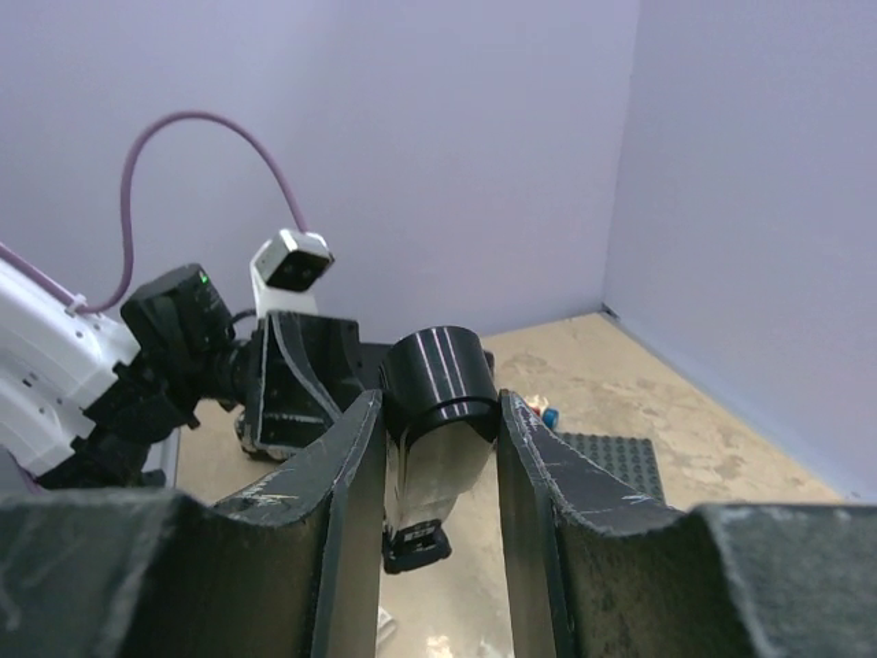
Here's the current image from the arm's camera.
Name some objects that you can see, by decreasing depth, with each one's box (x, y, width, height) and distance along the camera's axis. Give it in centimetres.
- small blue object: [541, 407, 18, 22], 68.9 cm
- dark gray studded plate: [558, 433, 107, 70], 63.7 cm

